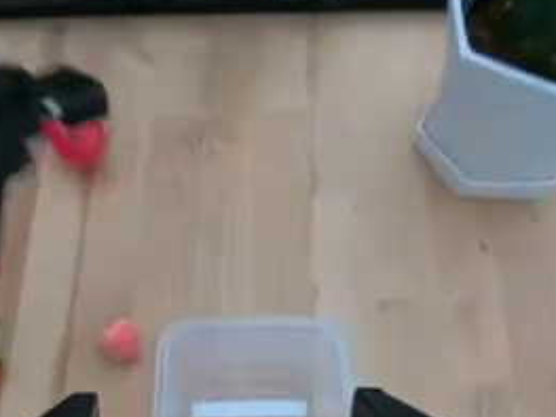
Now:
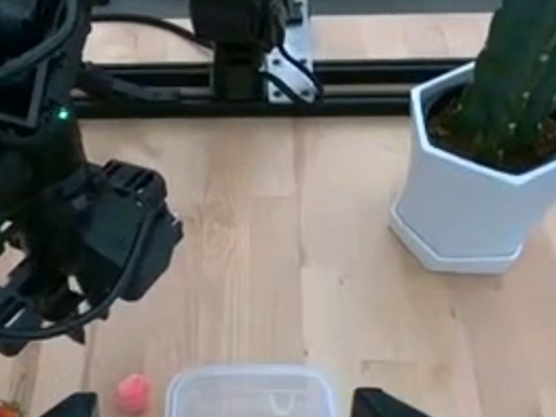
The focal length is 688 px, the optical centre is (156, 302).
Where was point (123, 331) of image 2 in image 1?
[111, 269]
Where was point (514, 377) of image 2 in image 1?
[550, 321]
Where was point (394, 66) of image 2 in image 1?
out of view
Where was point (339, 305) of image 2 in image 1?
[354, 237]
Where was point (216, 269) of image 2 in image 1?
[216, 195]
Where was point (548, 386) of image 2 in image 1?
out of view
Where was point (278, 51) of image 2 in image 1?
out of view
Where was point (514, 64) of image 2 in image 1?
out of view
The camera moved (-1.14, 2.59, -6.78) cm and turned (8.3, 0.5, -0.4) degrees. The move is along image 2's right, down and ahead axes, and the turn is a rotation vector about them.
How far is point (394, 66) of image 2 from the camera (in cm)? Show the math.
Same point in image 1: out of view, so can't triangulate
Depth ≈ 77.3 cm
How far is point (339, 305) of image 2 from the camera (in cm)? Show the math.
Same point in image 1: (354, 237)
Lens distortion: small
Without the rotation = (354, 237) rotated by (-8.3, -0.5, 0.4) degrees = (347, 338)
Shift in y = 338 - 305 = 33 px
Pixels from centre = 338 - 302 = 36 px
Depth = (focal length * move down - pixels from centre * move ahead) / shift = (688 * 2.59 - 36 * (-6.78)) / 33 = (1781.92 - (-244.08)) / 33 = 2026 / 33 = 61.4 cm
